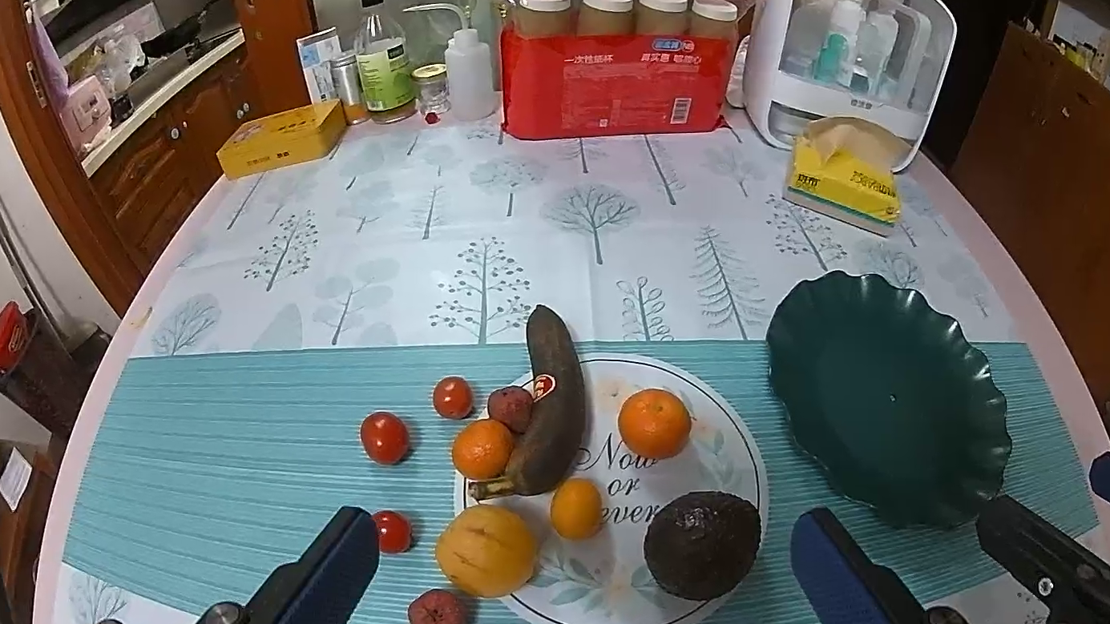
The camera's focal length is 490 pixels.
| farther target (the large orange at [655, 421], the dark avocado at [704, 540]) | the large orange |
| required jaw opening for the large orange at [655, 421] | 4.5 centimeters |
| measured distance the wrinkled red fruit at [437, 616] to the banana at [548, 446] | 11.6 centimeters |
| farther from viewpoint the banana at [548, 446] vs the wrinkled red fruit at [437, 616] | the banana |
